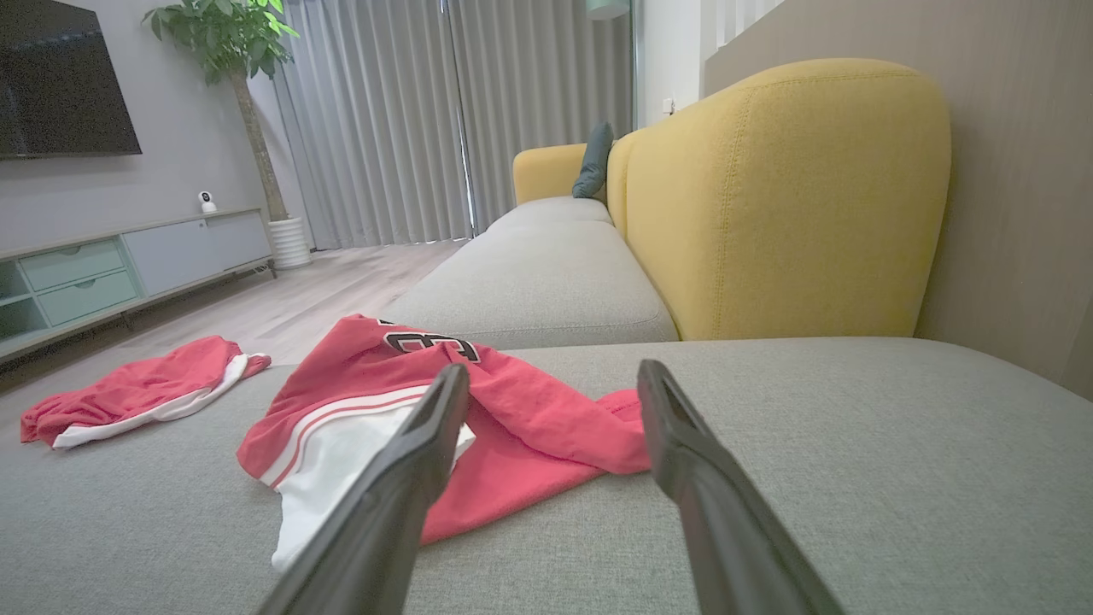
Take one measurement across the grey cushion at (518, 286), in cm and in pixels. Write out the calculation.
True size ≈ 49.9 cm
Edge pixels: (406, 292), (648, 280)
Size in pixels = √((648 - 406)² + (292 - 280)²) = 242 px
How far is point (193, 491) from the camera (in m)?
0.304
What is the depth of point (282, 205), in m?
3.283
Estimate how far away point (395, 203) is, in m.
3.825
